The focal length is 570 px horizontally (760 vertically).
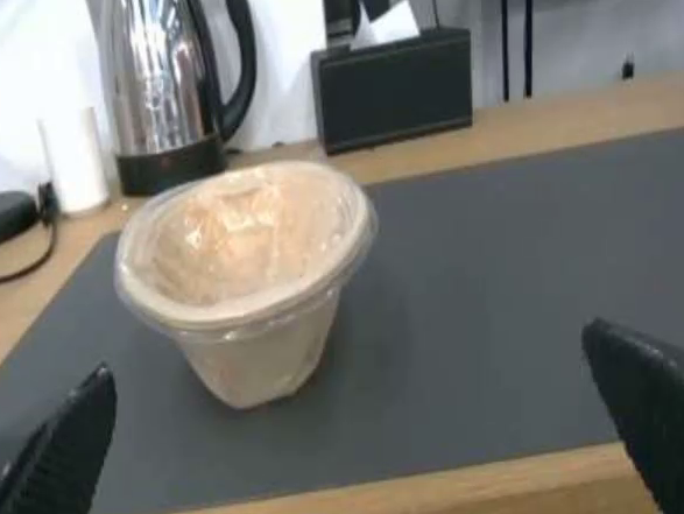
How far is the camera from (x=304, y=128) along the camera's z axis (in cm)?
90.8

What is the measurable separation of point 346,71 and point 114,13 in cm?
31.9

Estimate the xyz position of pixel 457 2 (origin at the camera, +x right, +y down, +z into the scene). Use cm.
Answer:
(56.1, -92.7, 289.0)

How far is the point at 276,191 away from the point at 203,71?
1.336 feet

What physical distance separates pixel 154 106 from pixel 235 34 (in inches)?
6.13

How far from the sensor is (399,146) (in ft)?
2.64

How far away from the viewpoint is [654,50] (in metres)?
2.88

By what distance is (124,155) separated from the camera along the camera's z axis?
0.79 m

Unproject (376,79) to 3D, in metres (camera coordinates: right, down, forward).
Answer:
(0.046, -0.176, 0.779)

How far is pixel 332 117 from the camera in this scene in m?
0.78

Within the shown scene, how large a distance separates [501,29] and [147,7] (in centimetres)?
246.4

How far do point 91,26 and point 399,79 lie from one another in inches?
19.36

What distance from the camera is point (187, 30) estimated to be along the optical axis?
769 millimetres

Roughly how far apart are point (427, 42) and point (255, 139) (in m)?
0.29

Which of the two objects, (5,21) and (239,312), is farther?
(5,21)

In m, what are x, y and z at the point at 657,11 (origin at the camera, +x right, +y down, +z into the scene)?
(1.484, -0.864, 2.835)

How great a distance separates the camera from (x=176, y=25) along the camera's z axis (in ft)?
2.49

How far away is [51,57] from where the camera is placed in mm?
901

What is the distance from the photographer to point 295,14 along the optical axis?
2.845 ft
